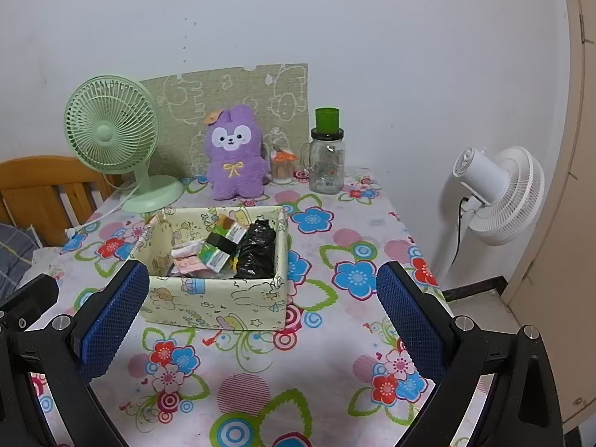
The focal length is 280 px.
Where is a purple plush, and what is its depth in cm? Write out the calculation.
Position in the image: (237, 169)
Edge pixels: (207, 155), (260, 150)
Apparent size = √((260 − 207)² + (155 − 150)²) = 53 px
Actual size ≈ 12.2 cm
Depth = focal length × actual size ÷ apparent size = 280 × 12.2 ÷ 53 = 64.5 cm
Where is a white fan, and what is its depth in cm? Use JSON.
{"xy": [498, 218], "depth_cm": 51.6}
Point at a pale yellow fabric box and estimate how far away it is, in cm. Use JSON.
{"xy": [215, 304], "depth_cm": 29.2}
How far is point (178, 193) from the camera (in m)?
0.671
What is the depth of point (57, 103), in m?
0.673
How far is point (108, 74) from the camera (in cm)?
44.6
